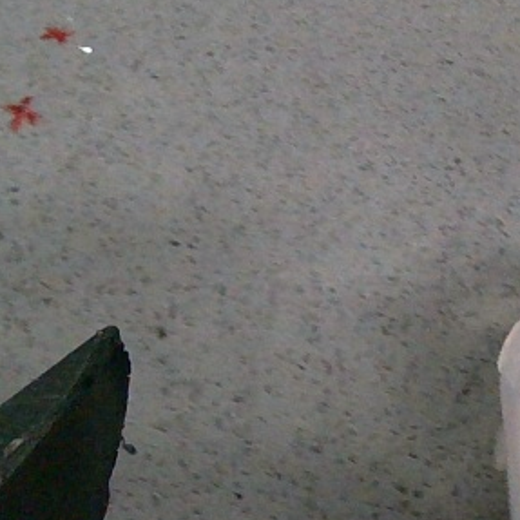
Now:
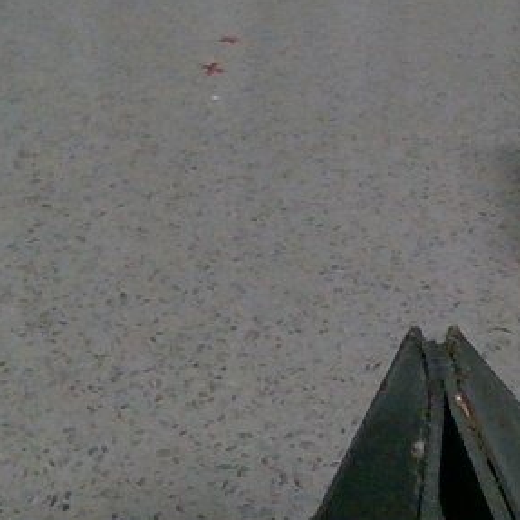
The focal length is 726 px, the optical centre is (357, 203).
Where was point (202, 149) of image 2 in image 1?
out of view
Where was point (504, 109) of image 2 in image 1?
[460, 205]
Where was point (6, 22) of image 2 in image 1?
out of view
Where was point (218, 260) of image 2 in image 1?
out of view
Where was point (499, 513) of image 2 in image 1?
on the gripper
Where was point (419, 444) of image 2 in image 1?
on the gripper
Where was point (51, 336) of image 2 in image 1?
out of view
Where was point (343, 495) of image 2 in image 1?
on the gripper
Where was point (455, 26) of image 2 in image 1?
out of view
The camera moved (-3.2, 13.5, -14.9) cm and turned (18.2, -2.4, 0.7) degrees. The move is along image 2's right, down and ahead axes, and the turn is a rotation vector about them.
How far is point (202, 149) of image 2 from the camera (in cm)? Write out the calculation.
Match in image 1: out of view, so can't triangulate
Depth by eye ≈ 34.4 cm
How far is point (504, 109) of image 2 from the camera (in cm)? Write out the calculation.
Match in image 1: (460, 205)
Lens distortion: small
With the camera's turn undone = (460, 205) rotated by (-18.2, 2.4, -0.7) degrees = (499, 443)
Parallax in y = 443 − 109 = 334 px
Pixels from centre = 443 − 203 = 240 px
Depth = (focal length × move down − pixels from centre × move ahead) ÷ parallax = (726 × 13.5 − 240 × (-14.9)) ÷ 334 = (9801 − (-3576)) ÷ 334 = 13377 ÷ 334 = 40.1 cm
